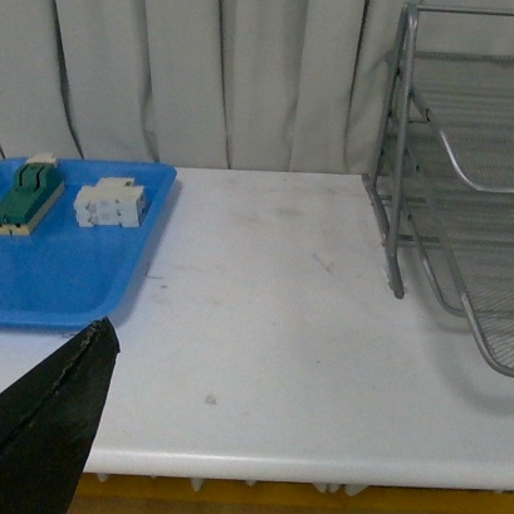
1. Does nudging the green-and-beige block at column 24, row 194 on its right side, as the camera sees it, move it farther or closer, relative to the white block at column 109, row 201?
farther
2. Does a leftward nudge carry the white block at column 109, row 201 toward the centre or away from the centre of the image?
away from the centre
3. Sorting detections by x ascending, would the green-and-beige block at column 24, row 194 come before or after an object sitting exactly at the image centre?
before
